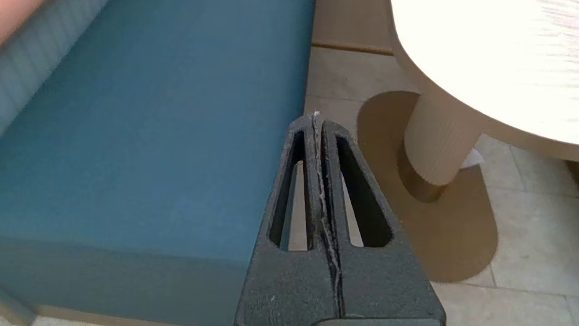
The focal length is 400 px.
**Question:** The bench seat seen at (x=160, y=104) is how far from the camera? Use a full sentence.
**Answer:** The bench seat seen at (x=160, y=104) lies at roughly 72.0 centimetres from the camera.

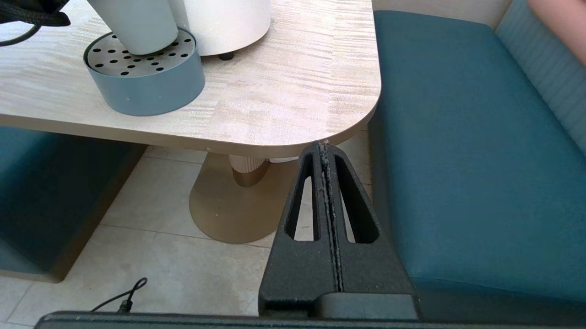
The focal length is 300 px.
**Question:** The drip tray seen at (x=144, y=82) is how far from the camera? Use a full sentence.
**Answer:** The drip tray seen at (x=144, y=82) lies at roughly 29.7 centimetres from the camera.

